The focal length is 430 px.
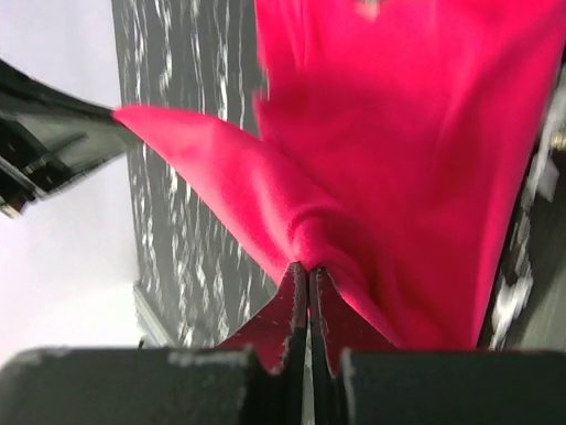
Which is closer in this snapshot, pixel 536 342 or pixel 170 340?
pixel 536 342

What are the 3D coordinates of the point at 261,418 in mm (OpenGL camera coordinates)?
(-2, -22, -45)

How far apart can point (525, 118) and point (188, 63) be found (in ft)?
1.302

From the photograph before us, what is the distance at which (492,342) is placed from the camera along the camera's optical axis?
221 millimetres

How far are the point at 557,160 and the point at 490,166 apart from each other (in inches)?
1.10

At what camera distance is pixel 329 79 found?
0.274m

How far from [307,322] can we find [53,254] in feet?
2.879

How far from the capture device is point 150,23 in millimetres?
575

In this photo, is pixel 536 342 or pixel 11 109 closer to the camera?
pixel 536 342

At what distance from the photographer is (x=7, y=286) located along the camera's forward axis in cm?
83.2

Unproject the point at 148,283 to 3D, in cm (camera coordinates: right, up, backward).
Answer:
(-25.8, -13.7, -84.8)

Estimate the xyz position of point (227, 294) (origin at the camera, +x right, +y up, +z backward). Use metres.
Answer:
(-0.066, -0.098, -0.521)

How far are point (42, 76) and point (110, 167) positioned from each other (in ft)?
0.624

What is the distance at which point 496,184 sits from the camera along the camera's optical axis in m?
0.195

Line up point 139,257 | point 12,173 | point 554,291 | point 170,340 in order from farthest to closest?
point 139,257
point 170,340
point 12,173
point 554,291

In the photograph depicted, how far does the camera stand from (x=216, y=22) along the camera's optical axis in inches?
16.55

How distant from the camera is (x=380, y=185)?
0.236 metres

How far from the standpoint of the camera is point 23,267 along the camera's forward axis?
833mm

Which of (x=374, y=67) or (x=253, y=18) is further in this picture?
(x=253, y=18)

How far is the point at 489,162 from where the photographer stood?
0.641ft

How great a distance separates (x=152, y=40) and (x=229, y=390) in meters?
0.619

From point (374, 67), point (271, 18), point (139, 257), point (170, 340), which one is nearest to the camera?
point (374, 67)

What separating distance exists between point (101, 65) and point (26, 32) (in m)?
0.114
